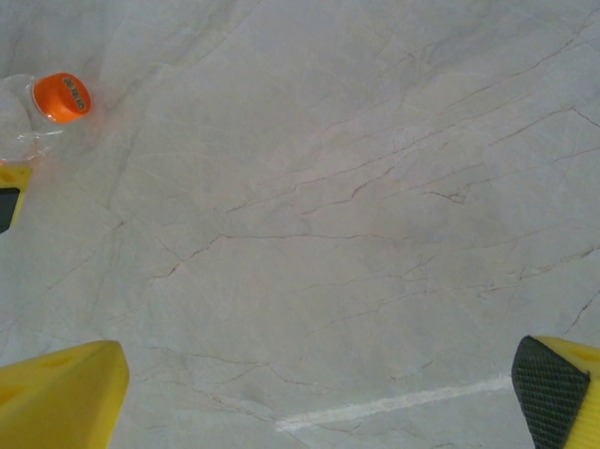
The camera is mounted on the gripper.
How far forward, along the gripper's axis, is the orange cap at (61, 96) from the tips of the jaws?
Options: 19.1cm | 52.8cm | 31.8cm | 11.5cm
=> 19.1cm
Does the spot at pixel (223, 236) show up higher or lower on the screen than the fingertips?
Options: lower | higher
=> higher
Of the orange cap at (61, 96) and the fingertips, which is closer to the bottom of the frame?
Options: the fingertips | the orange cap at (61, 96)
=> the fingertips
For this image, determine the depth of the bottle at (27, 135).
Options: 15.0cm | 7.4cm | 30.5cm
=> 30.5cm
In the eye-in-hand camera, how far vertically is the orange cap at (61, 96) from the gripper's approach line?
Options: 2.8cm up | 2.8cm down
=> 2.8cm up
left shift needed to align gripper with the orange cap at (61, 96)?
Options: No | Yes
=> Yes
